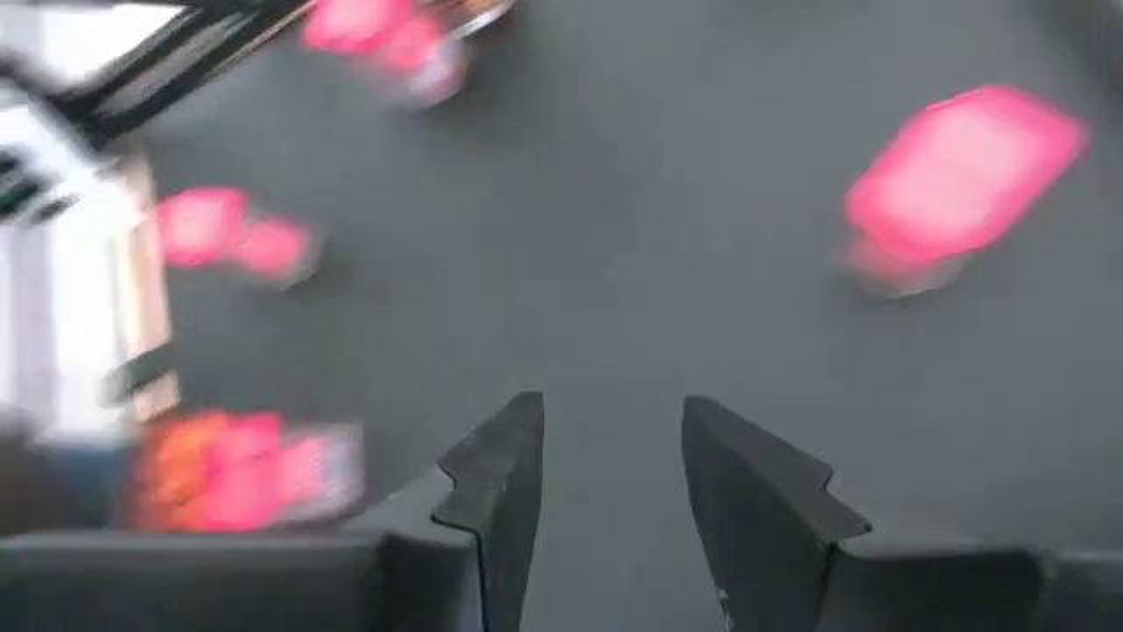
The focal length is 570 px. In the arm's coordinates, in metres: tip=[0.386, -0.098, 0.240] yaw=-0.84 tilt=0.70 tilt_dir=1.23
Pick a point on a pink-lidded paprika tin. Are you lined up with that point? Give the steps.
Pink-lidded paprika tin: at (979, 151)
Spot straight below the gripper: (741, 444)
Offset right in the picture ~ 0.114 m
Offset up in the picture ~ 0.117 m
Picture right, in the arm's axes = (cos(yaw), sin(yaw)) = (cos(-0.84), sin(-0.84)) = (0.667, -0.745)
Picture up, in the arm's axes = (-sin(yaw), cos(yaw)) = (0.745, 0.667)
Move = offset right * picture right + offset up * picture up = 0.114 * (0.667, -0.745) + 0.117 * (0.745, 0.667) = (0.163, -0.007) m
Goal = tip + move = (0.386, -0.098) + (0.163, -0.007) = (0.549, -0.105) m
Distance to move = sqrt(0.163**2 + (-0.007)**2) = 0.163 m
Lined up (within 0.02 m)? 0.163 >= 0.02, so no
